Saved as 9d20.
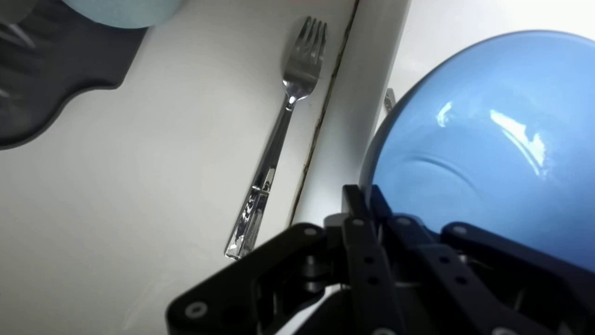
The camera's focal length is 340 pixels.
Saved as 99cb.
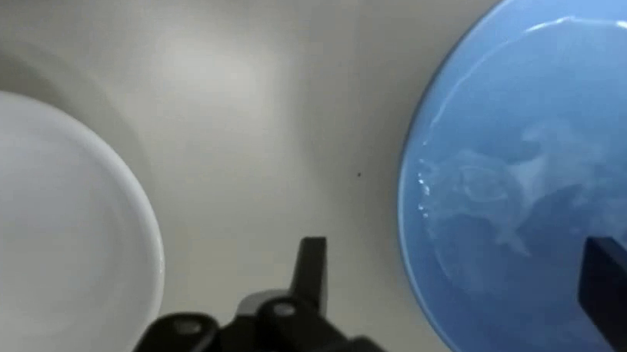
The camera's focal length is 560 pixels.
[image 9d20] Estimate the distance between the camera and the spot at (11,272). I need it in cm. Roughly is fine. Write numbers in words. twenty-three centimetres
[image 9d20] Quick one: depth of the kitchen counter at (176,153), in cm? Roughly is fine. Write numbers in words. twenty-five centimetres
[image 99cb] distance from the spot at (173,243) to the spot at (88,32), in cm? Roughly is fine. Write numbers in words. ten centimetres
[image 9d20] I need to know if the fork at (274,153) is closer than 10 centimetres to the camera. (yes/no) no
